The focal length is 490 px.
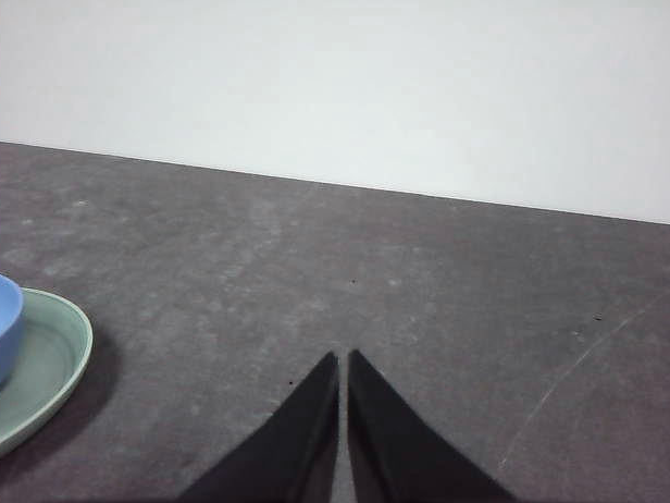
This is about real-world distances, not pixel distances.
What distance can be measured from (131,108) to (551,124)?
62.2 centimetres

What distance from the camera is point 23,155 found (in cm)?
79.8

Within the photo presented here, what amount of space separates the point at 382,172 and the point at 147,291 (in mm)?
402

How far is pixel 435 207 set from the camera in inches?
27.33

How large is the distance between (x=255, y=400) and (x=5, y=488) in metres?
0.14

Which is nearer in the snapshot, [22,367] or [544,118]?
[22,367]

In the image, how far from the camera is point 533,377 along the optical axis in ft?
1.23

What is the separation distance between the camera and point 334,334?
410 millimetres

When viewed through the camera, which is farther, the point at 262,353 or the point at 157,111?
the point at 157,111

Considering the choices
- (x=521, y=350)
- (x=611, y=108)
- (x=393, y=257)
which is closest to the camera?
(x=521, y=350)

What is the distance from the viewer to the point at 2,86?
0.80m

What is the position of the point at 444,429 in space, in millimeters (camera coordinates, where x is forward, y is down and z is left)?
(322, 117, -72)

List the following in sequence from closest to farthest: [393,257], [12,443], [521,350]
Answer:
[12,443]
[521,350]
[393,257]

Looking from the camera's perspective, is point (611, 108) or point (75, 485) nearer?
point (75, 485)

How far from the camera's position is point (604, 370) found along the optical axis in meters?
0.39

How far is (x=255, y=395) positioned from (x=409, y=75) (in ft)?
1.64

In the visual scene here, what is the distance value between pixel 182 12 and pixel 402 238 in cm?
45.1

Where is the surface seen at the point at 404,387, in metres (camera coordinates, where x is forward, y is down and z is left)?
(0.357, 0.099, -0.050)

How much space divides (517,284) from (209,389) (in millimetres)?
325

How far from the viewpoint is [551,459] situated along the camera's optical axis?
0.30 metres

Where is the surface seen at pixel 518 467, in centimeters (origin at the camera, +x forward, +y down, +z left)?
(29.9, 13.1, -11.1)

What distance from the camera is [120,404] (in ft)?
1.06

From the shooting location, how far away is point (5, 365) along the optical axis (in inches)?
11.80
